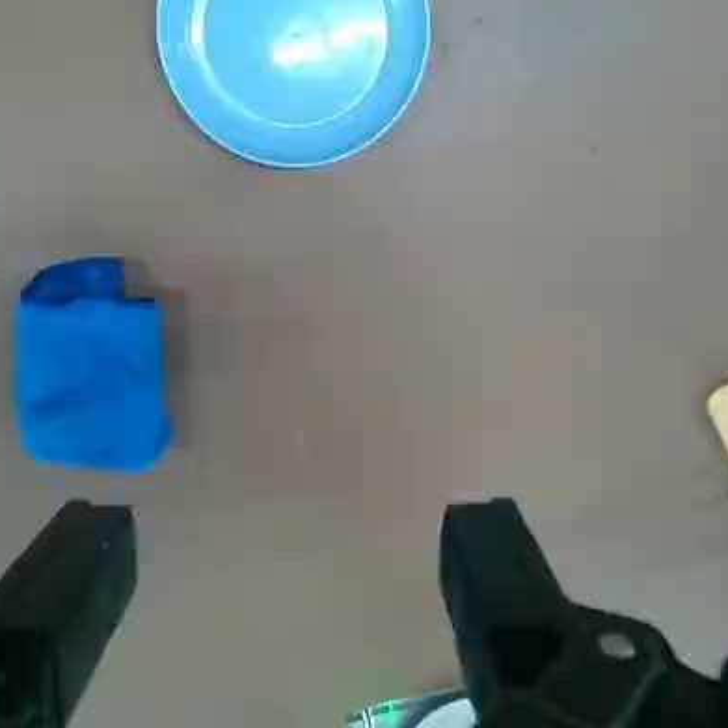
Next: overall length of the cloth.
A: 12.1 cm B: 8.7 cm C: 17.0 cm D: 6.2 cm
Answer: C
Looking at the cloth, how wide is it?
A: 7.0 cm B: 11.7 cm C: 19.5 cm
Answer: B
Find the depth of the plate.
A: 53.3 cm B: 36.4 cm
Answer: A
